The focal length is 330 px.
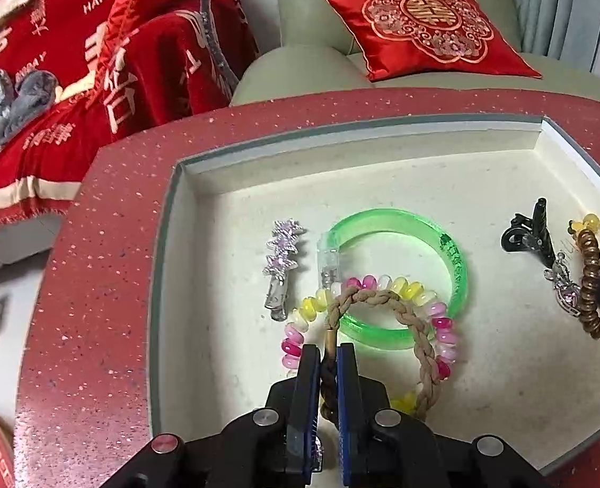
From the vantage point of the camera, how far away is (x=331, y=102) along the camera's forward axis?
30.0cm

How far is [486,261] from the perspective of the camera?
0.159 m

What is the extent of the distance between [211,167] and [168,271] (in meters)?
0.083

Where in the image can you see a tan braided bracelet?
(412, 326)

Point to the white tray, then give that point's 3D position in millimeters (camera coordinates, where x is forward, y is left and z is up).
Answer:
[380, 172], at (215, -54, 49)

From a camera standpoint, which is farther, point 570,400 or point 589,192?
point 589,192

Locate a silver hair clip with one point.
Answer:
(282,262)

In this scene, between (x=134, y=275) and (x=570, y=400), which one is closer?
(x=570, y=400)

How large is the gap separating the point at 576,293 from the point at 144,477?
203 mm

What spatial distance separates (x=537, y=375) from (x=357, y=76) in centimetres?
59.6

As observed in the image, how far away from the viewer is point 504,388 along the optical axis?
0.376 feet

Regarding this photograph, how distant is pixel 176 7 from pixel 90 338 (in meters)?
0.894

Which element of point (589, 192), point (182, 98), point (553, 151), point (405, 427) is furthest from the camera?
point (182, 98)

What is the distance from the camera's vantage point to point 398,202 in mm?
195

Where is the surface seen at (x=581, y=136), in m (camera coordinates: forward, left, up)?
(0.245, -0.301, 0.127)

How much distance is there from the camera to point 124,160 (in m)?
0.286

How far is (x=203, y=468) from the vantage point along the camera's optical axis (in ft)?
0.207

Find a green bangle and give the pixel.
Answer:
(454, 268)

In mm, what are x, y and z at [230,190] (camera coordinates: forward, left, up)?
(219, 48, 37)

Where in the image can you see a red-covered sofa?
(62,66)

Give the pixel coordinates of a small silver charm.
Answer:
(563, 284)

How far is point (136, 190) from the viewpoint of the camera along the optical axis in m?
0.250

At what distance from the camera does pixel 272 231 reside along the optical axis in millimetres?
191
